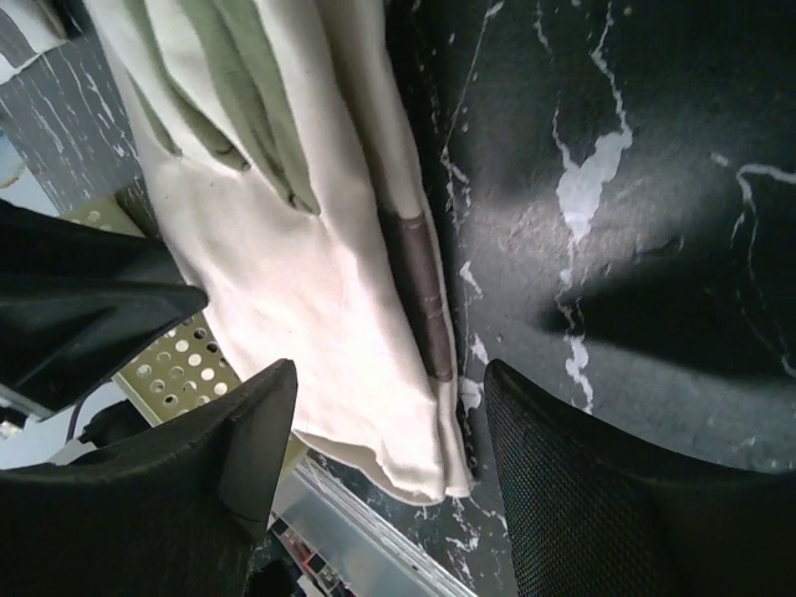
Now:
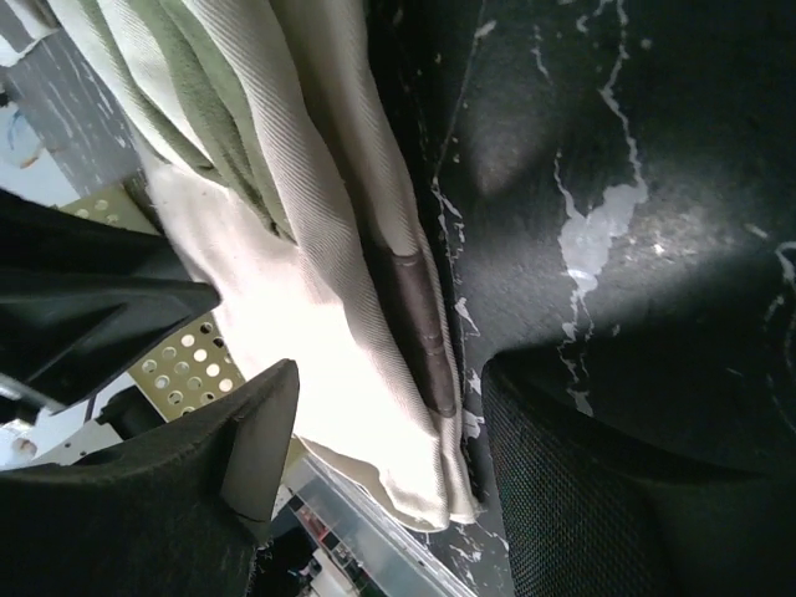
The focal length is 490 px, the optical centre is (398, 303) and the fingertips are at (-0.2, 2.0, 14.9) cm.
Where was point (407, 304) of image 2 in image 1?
[411, 267]
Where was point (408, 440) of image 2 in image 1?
[407, 410]
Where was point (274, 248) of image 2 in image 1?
[287, 222]
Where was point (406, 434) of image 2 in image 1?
[404, 403]
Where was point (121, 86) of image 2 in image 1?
[151, 77]
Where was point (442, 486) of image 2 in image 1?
[438, 454]
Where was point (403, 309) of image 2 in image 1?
[407, 273]
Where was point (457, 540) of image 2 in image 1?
[453, 529]
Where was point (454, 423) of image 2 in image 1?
[451, 387]
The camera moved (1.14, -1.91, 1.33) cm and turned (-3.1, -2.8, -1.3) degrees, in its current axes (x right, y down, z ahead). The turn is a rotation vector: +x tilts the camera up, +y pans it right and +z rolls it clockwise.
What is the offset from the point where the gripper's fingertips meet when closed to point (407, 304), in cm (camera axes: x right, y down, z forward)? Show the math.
In image 1: (411, 267)
Lens distortion: small
With the camera's turn undone = (411, 267) rotated by (3.1, 2.8, 1.3) degrees = (436, 241)
Parallax in y = 241 − 304 = -63 px
Pixels from centre = 241 − 303 = -62 px
Depth = (focal length × move down − pixels from centre × move ahead) / parallax = (490 × (-1.91) − (-62) × 1.33) / (-63) = (-935.9 − (-82.46)) / (-63) = -853.44 / (-63) = 13.5 cm
Right of the camera = (x − centre x) × depth / focal length = (407 − 398) × 13.5 / 490 = 0.2 cm
Down from the camera = (y − centre y) × depth / focal length = (304 − 303) × 13.5 / 490 = 0.0 cm
From the fingertips = (right, down, depth) − fingertips = (0.2, 0.0, 13.5) − (-0.2, 2.0, 14.9) = (0.4, -2.0, -1.4) cm
Between the fingers? no
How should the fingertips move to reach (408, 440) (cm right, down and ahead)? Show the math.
In image 1: (407, 410)
Lens distortion: small
With the camera's turn undone = (407, 410) rotated by (3.1, 2.8, 1.3) degrees = (429, 383)
Parallax in y = 383 − 440 = -57 px
Pixels from centre = 383 − 303 = 80 px
Depth = (focal length × move down − pixels from centre × move ahead) / parallax = (490 × (-1.91) − 80 × 1.33) / (-57) = (-935.9 − 106.4) / (-57) = -1042.3 / (-57) = 18.3 cm
Right of the camera = (x − centre x) × depth / focal length = (408 − 398) × 18.3 / 490 = 0.4 cm
Down from the camera = (y − centre y) × depth / focal length = (440 − 303) × 18.3 / 490 = 5.1 cm
From the fingertips = (right, down, depth) − fingertips = (0.4, 5.1, 18.3) − (-0.2, 2.0, 14.9) = (0.6, 3.1, 3.4) cm
Between the fingers? no
